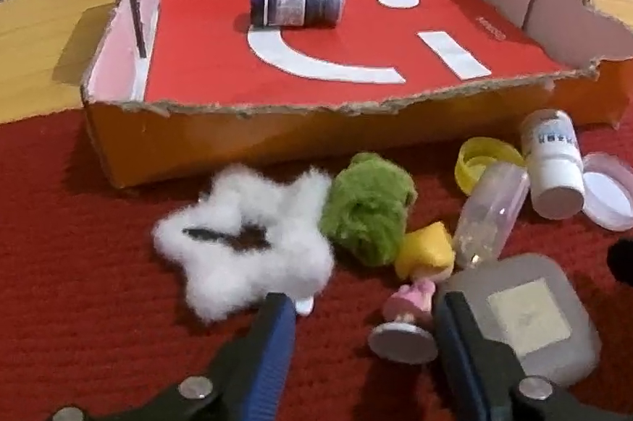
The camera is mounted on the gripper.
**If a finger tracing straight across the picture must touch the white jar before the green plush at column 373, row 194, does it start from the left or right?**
right

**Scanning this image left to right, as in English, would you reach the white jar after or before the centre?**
after

